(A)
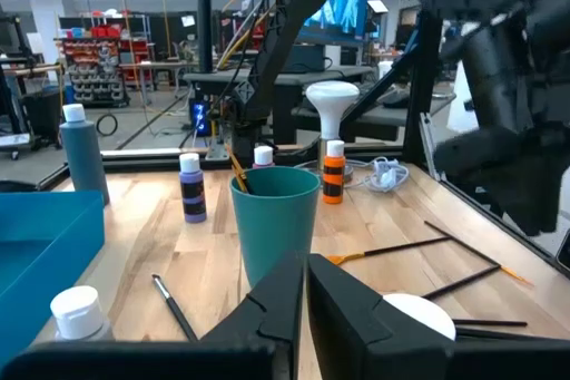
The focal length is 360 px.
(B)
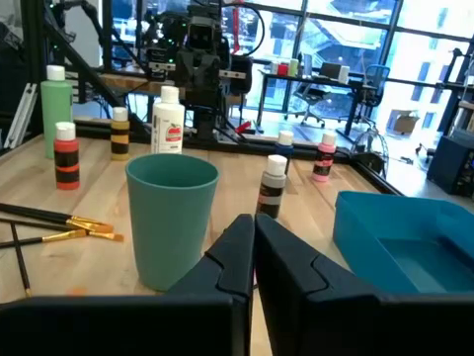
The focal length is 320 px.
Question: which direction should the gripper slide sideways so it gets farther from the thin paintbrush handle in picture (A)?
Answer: Left.

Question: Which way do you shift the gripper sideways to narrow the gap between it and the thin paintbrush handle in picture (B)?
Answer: Left.

